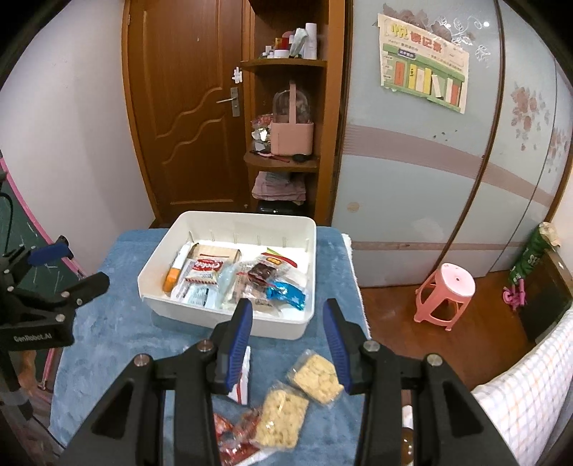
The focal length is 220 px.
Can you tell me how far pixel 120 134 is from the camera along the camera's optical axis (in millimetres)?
1001

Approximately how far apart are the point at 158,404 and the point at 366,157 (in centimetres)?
83.5

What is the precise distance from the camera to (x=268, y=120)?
3.472ft

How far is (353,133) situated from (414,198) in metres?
0.409

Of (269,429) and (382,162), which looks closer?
(269,429)

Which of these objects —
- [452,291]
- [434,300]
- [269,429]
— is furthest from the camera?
[434,300]

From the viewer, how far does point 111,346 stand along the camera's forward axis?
299mm

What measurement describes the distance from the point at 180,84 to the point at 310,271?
1382 millimetres

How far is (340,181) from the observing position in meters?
0.788

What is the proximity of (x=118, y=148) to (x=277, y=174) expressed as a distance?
110.1 cm

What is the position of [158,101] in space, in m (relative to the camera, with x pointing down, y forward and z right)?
(-0.946, 1.008, -0.839)

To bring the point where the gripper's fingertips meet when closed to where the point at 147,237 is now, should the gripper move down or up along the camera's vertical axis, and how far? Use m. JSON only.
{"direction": "up", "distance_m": 0.065}

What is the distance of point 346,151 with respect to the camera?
704 millimetres

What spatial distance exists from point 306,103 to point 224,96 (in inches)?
25.71

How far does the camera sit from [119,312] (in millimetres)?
361

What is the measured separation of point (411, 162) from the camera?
0.714 meters

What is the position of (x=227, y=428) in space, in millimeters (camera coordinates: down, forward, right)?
(254, 219, -83)

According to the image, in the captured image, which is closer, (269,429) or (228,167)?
(269,429)

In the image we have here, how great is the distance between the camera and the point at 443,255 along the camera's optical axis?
106.6 centimetres

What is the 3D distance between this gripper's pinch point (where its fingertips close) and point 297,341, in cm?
25.2

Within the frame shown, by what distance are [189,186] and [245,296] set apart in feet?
4.536

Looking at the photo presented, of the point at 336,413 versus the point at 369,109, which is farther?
the point at 369,109

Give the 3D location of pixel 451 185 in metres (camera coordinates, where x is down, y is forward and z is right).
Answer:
(-0.282, 0.763, 0.752)

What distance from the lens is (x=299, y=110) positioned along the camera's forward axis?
74.0 cm

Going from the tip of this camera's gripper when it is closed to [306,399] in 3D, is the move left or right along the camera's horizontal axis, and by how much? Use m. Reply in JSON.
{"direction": "right", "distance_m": 0.029}

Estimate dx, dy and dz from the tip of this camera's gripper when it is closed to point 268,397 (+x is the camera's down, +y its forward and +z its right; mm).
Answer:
(161, 109, -25)

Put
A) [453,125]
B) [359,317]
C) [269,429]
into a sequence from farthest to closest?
[453,125] → [359,317] → [269,429]
